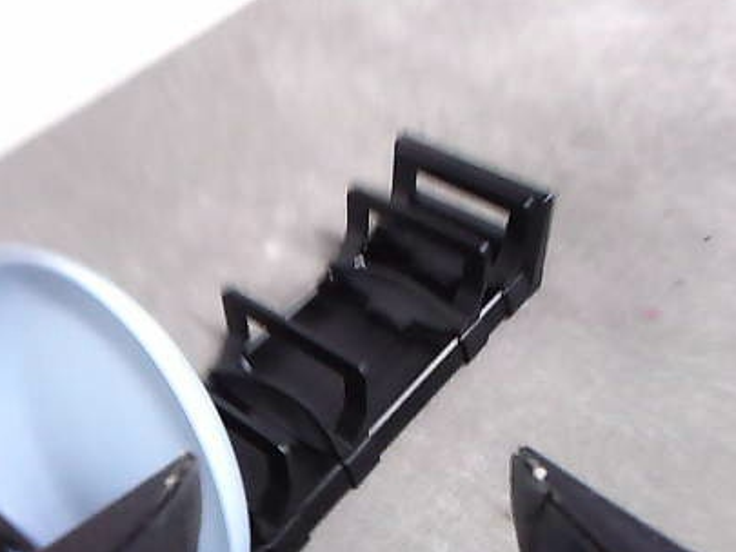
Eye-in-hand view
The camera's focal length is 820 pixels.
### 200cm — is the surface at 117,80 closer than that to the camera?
yes

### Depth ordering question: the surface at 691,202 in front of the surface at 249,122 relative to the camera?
yes

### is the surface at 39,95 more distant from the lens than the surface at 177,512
yes

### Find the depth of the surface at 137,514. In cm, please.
10.4cm

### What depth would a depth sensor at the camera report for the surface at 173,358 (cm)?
30.9cm

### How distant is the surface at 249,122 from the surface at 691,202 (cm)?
37.1cm

